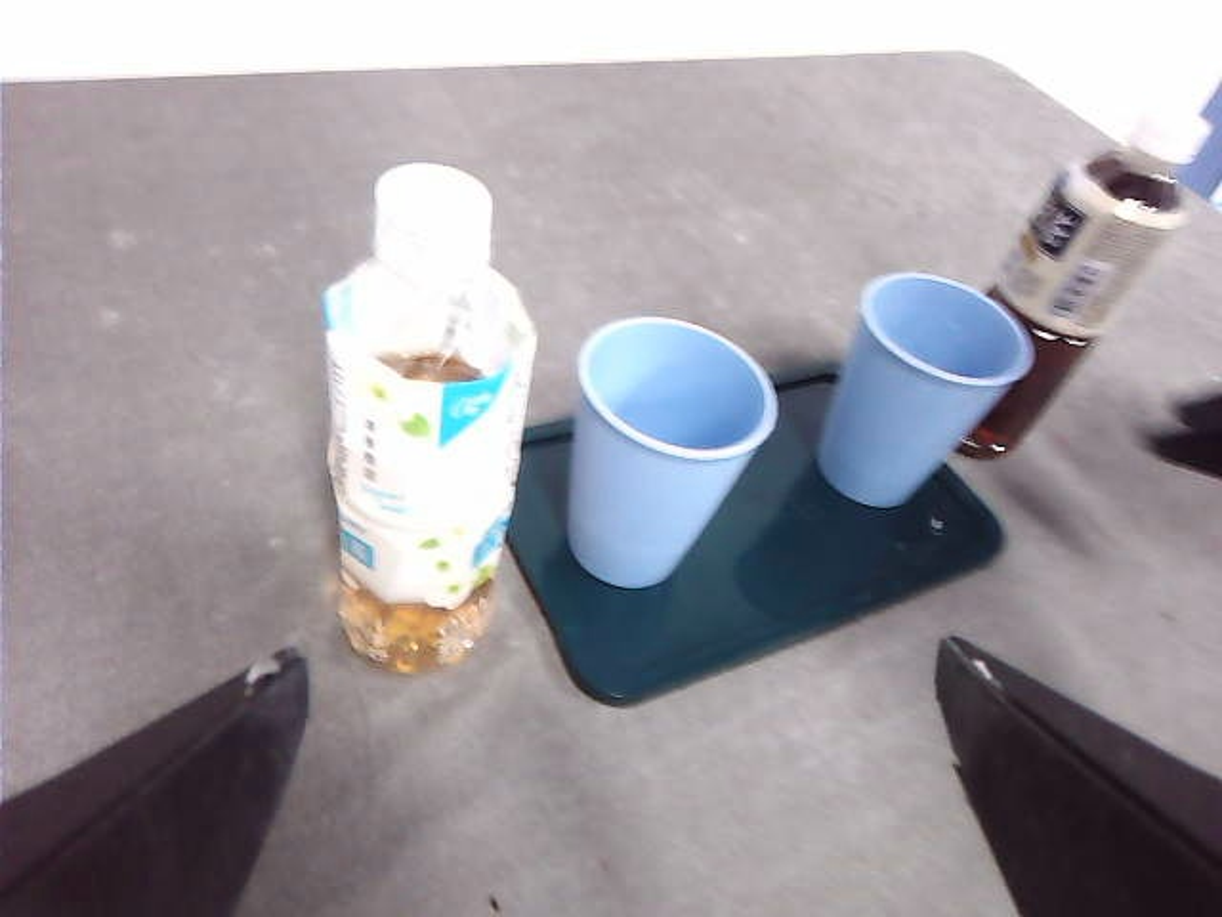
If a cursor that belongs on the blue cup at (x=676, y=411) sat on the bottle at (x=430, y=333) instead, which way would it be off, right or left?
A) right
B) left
B)
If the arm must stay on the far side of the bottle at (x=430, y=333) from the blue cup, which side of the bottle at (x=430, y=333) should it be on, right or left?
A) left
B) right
A)
